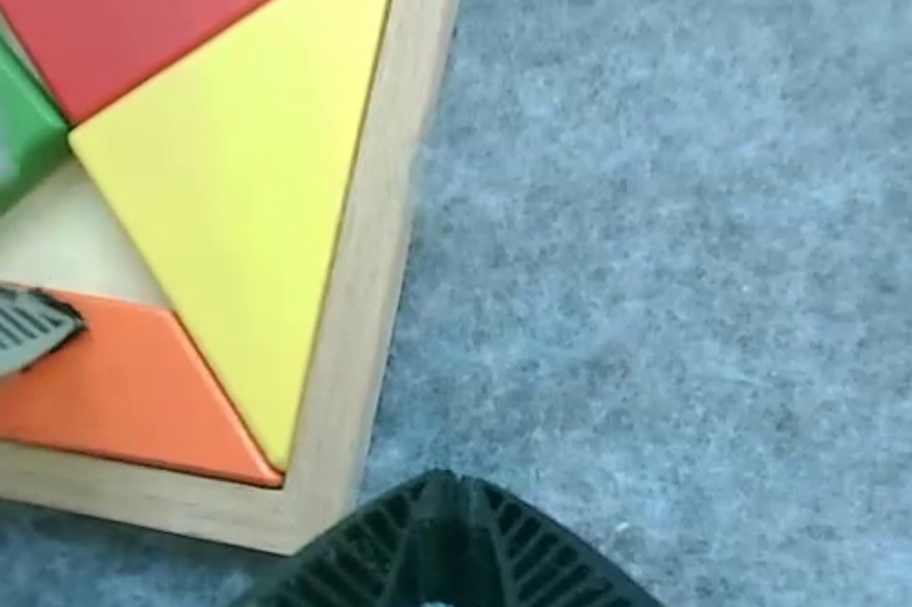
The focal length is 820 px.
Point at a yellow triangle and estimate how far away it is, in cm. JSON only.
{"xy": [222, 159], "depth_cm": 13.6}
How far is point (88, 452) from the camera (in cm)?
13.1
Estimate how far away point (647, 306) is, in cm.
13.8
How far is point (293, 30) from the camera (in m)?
0.139
